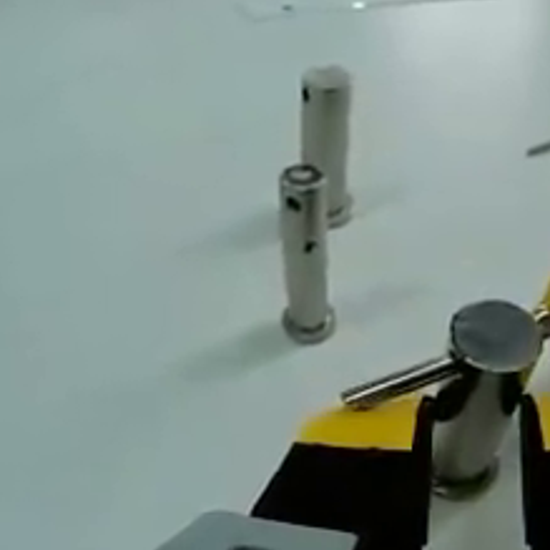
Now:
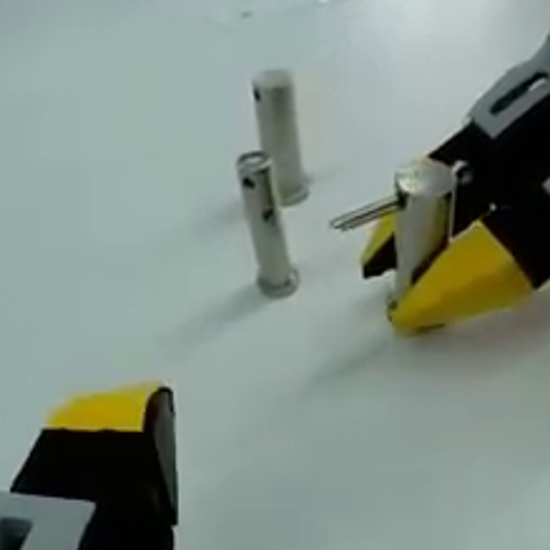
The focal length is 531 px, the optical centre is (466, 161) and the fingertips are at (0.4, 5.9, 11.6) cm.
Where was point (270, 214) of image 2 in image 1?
[313, 244]
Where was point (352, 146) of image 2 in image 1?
[394, 171]
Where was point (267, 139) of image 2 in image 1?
[310, 145]
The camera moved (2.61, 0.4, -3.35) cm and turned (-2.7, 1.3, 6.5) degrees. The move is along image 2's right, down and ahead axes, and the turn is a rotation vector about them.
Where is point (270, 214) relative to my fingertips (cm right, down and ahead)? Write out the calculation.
In image 1: (313, 244)
Lens distortion: too large to triangulate
Estimated depth ~ 18.6 cm
Right of the camera ~ -7.3 cm
Down from the camera ~ 2.0 cm
From the fingertips = (right, down, depth) - fingertips = (-7.3, 2.0, 18.6) - (0.4, 5.9, 11.6) = (-7.7, -3.9, 7.0) cm
Between the fingers? no
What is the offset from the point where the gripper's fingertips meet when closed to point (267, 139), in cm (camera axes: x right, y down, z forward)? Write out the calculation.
In image 1: (310, 145)
Lens distortion: too large to triangulate
Estimated depth ~ 23.7 cm
Right of the camera ~ -9.4 cm
Down from the camera ~ -1.1 cm
From the fingertips = (right, down, depth) - fingertips = (-9.4, -1.1, 23.7) - (0.4, 5.9, 11.6) = (-9.8, -7.0, 12.1) cm
Between the fingers? no
